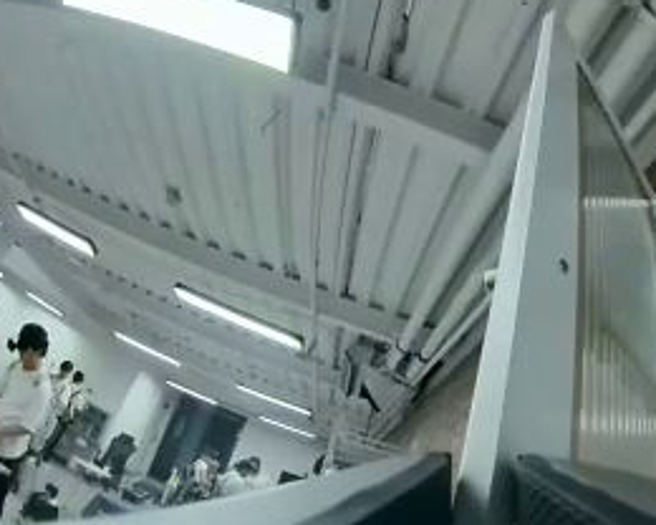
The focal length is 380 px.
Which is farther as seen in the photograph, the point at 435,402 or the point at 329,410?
the point at 329,410

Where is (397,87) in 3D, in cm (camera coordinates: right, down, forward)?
(24.5, -71.8, 149.4)

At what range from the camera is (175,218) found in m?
3.346

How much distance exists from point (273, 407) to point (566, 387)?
14.340 feet

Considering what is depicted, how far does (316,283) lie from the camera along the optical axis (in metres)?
3.175

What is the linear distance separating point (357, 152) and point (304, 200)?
0.601 meters

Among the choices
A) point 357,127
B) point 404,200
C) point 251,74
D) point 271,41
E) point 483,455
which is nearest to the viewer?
point 483,455

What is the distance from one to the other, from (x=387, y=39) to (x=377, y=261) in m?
1.497

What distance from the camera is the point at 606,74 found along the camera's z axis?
0.761 m

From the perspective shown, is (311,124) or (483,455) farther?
(311,124)

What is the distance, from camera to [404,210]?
212.5cm

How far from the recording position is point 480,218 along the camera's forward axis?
4.467 feet

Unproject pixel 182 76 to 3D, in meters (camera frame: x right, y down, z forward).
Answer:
(-0.824, -0.965, 2.064)

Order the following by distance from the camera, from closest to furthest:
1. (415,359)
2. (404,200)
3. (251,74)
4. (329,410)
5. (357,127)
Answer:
1. (251,74)
2. (357,127)
3. (404,200)
4. (415,359)
5. (329,410)

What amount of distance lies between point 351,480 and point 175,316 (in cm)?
480.8

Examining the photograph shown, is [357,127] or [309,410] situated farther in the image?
[309,410]

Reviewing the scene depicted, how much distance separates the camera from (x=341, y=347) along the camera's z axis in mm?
3773

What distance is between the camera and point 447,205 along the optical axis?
1.943m

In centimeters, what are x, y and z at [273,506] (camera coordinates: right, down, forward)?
(-1.5, 5.2, 7.9)

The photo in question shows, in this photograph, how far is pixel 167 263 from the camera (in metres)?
3.654

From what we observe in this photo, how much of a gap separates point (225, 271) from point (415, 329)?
178.4cm

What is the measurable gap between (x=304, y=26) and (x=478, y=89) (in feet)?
2.482

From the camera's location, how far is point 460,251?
1.551 m
